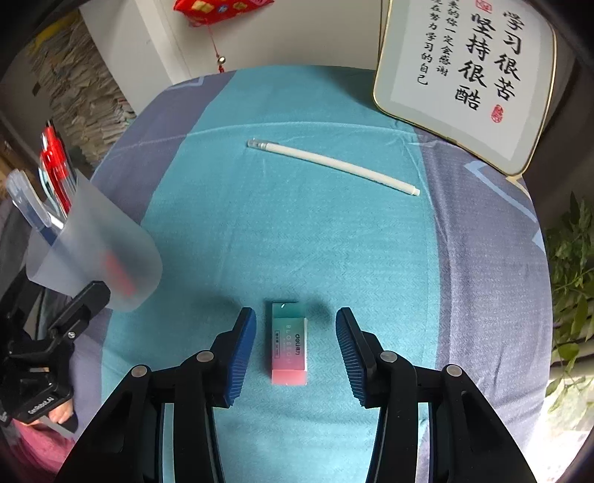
distance the desk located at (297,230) to the eraser located at (289,342)	3 inches
which farther the desk or the eraser	the desk
